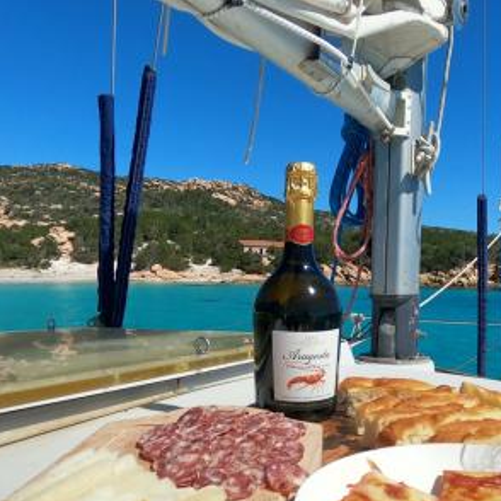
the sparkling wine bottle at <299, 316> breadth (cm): 10
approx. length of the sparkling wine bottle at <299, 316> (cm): 29
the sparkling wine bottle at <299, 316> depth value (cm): 69
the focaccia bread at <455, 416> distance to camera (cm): 66
